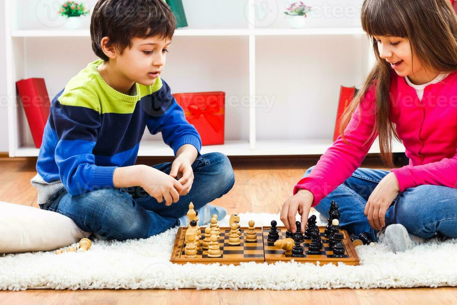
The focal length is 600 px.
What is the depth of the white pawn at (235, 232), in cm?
139.8
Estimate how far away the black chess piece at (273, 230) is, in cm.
141.1
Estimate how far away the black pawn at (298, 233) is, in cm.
142.6
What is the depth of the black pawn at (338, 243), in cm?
134.0
